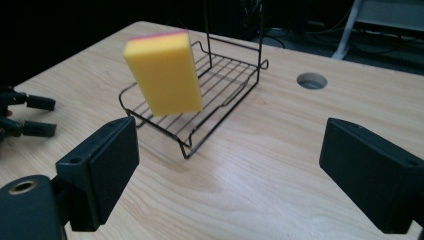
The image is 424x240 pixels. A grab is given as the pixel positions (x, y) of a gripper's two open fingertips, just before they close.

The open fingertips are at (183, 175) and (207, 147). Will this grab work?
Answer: No

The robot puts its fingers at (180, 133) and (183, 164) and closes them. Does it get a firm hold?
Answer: Yes

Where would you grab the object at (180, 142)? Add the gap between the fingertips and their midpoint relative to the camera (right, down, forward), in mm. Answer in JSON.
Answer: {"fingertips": [[139, 143], [167, 127]], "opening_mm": 44, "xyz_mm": [-82, 22, 308]}

